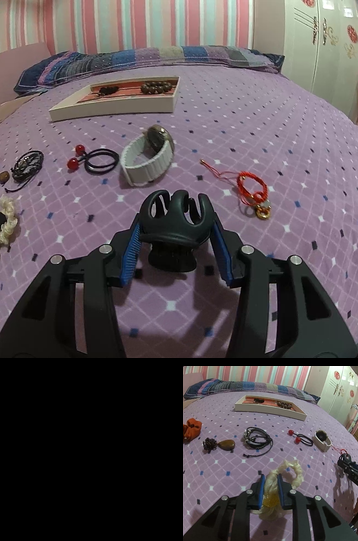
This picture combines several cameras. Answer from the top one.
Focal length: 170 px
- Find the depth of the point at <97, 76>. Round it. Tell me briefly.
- 85 centimeters.
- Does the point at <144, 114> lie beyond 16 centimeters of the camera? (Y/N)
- Y
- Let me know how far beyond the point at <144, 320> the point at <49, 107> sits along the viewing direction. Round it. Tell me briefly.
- Close to 38 centimeters.
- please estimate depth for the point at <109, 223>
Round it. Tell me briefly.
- Its depth is about 14 centimeters.
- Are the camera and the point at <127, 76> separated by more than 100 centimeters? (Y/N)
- N
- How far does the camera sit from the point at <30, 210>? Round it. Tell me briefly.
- It's 14 centimeters away.
